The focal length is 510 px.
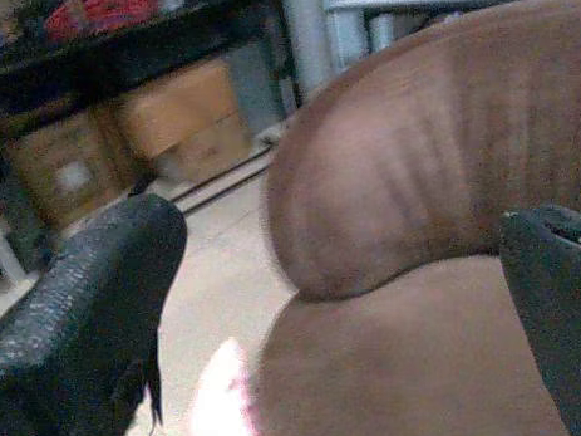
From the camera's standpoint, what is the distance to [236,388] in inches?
28.66

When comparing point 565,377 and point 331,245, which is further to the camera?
point 331,245

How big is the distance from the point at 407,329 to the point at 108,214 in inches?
24.76

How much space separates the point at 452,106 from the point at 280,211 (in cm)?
29.5

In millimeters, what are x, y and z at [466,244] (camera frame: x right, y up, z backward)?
(273, -41, -793)

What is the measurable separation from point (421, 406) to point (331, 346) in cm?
15.2

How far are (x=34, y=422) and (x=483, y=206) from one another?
2.508 feet

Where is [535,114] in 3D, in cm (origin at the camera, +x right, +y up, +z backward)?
(33.9, 14.2, -69.1)

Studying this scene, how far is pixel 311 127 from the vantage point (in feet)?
2.41

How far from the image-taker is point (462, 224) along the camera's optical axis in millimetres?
777

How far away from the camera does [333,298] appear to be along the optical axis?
0.77 m

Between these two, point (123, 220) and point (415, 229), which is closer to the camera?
point (123, 220)

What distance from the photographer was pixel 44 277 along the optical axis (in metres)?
0.07

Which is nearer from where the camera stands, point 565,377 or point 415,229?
point 565,377

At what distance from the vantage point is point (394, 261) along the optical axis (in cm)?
78.2

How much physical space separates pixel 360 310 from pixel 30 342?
2.283 ft

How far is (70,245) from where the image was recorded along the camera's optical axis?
7.5 centimetres

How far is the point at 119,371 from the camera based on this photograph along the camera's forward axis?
7.3 centimetres

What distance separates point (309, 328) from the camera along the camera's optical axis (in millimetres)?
733

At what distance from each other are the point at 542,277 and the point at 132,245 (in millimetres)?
66

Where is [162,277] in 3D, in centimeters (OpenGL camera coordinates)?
(-2.2, -1.0, -8.9)
